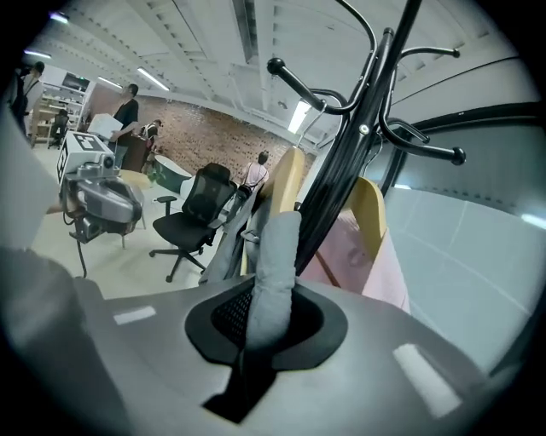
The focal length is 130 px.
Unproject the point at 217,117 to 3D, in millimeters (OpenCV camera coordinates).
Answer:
(-1535, -2716, 3002)

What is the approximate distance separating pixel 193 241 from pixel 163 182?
9.875 feet

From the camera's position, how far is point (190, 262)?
1369 millimetres

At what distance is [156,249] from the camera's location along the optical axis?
4.058ft

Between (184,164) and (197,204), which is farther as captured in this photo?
(184,164)

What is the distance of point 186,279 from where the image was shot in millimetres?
1149

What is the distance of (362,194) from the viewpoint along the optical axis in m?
0.15

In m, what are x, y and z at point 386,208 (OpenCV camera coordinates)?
(1.206, -0.054, 1.101)

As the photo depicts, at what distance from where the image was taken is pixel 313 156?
3.32 m

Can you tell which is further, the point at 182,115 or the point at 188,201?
the point at 182,115

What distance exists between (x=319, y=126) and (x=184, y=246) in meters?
3.36

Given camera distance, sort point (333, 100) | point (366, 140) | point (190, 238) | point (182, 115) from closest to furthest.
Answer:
point (366, 140)
point (190, 238)
point (333, 100)
point (182, 115)

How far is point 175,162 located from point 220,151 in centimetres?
153.4

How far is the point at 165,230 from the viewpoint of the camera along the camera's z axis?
0.98 meters

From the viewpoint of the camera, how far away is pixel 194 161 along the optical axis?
326.2 centimetres

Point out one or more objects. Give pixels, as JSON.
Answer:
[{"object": "hanger", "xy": [286, 180]}, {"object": "pink garment", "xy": [358, 256]}]

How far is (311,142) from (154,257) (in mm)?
3998

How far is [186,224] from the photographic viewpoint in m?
1.22
